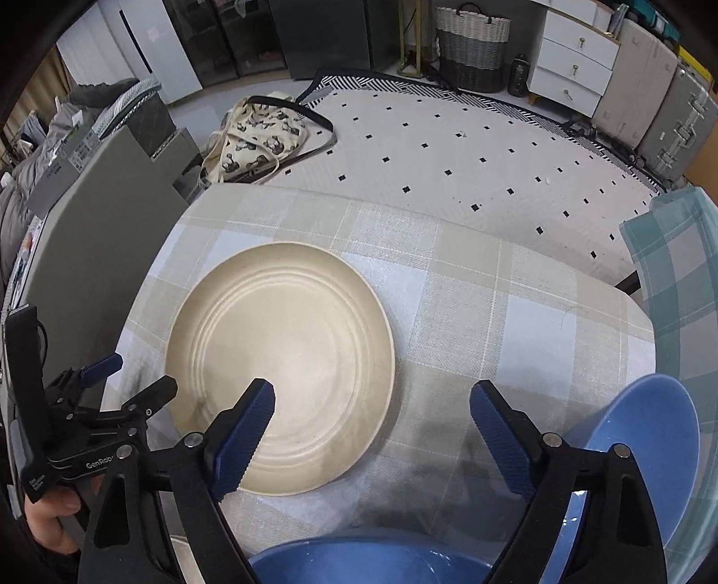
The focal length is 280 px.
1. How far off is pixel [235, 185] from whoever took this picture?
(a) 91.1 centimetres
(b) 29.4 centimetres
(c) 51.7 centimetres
(b)
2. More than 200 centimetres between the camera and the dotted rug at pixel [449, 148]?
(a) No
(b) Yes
(a)
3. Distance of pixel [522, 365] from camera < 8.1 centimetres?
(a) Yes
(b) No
(b)
